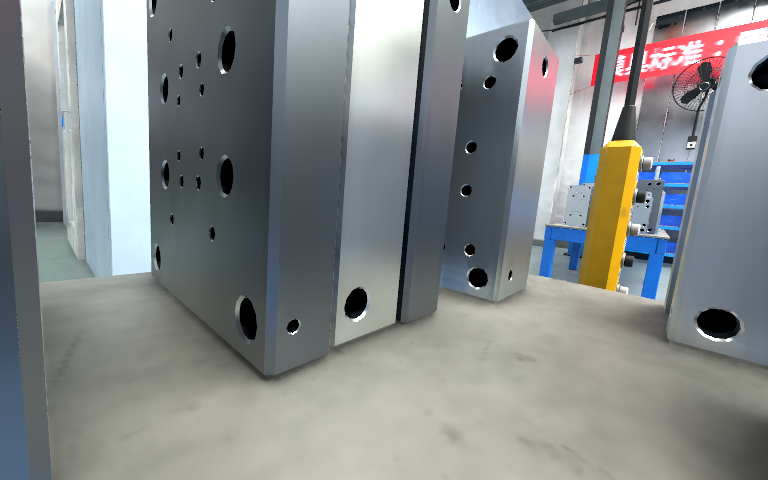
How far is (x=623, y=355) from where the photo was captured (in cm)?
22.7

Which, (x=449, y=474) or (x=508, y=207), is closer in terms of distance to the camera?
(x=449, y=474)

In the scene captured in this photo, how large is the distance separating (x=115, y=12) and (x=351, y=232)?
2.012 meters

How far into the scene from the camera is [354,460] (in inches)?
4.62

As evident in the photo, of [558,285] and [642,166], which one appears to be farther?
[642,166]

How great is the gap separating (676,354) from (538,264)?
3999 mm

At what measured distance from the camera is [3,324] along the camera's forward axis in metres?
0.076

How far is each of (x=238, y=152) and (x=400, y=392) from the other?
15.6 centimetres

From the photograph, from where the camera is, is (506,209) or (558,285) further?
(558,285)

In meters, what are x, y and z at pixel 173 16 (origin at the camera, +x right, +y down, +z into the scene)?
(-0.158, -0.168, 0.231)

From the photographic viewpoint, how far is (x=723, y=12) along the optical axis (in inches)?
173.09

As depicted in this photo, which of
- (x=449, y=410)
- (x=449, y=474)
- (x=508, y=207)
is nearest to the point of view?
(x=449, y=474)

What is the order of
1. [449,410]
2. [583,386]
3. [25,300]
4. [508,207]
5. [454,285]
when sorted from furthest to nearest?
[454,285], [508,207], [583,386], [449,410], [25,300]

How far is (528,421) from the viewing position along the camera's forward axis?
0.147 meters

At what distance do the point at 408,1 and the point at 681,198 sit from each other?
582.4 cm

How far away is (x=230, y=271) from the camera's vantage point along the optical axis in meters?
0.183

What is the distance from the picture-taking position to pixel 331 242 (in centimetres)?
17.6

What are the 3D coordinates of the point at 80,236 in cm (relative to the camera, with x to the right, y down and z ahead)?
(-227.8, -2.6, 231.0)

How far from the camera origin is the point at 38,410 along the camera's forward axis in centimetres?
8.4

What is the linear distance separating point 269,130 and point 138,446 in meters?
0.138

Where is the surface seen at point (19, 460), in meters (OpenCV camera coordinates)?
(-0.097, 0.058, 0.082)

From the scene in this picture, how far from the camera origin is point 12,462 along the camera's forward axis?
81mm

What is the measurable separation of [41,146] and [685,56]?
8794mm
